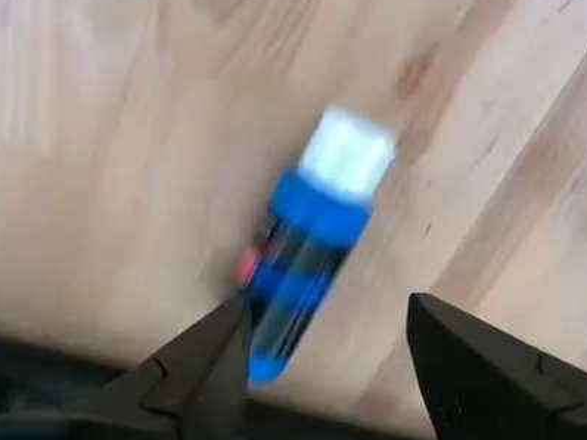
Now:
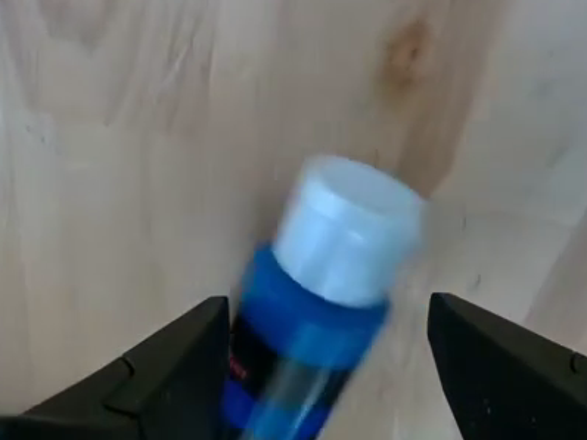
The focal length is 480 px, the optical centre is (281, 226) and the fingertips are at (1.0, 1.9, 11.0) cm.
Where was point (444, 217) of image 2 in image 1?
[419, 179]
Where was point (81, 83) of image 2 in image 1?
[203, 43]
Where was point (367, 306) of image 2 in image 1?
[362, 206]
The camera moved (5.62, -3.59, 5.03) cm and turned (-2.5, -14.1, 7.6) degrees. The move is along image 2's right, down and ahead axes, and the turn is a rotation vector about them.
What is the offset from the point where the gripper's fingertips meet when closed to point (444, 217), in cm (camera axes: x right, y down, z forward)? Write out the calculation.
Same point in image 1: (419, 179)
Lens distortion: small
With the camera's turn undone = (419, 179) rotated by (2.5, 14.1, -7.6) degrees = (551, 123)
Disparity in x = 551 - 444 = 107 px
Pixels from centre = 551 - 281 = 270 px
Depth = (focal length * move right - pixels from centre * move ahead) / disparity = (480 * 5.62 - 270 * 5.03) / 107 = (2697.6 - 1358.1) / 107 = 1339.5 / 107 = 12.5 cm
Right of the camera = (x - centre x) * depth / focal length = (444 - 281) * 12.5 / 480 = 4.2 cm
Down from the camera = (y - centre y) * depth / focal length = (217 - 226) * 12.5 / 480 = -0.2 cm
From the fingertips = (right, down, depth) - fingertips = (4.2, -0.2, 12.5) - (1.0, 1.9, 11.0) = (3.2, -2.1, 1.5) cm
Between the fingers? no
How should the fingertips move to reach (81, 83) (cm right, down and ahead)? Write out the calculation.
Same point in image 1: (203, 43)
Lens distortion: small
With the camera's turn undone = (203, 43) rotated by (2.5, 14.1, -7.6) degrees = (296, 26)
Disparity in x = 296 - 81 = 215 px
Pixels from centre = 296 - 281 = 15 px
Depth = (focal length * move right - pixels from centre * move ahead) / disparity = (480 * 5.62 - 15 * 5.03) / 215 = (2697.6 - 75.45) / 215 = 2622.15 / 215 = 12.2 cm
Right of the camera = (x - centre x) * depth / focal length = (81 - 281) * 12.2 / 480 = -5.1 cm
Down from the camera = (y - centre y) * depth / focal length = (83 - 226) * 12.2 / 480 = -3.6 cm
From the fingertips = (right, down, depth) - fingertips = (-5.1, -3.6, 12.2) - (1.0, 1.9, 11.0) = (-6.1, -5.5, 1.2) cm
Between the fingers? no
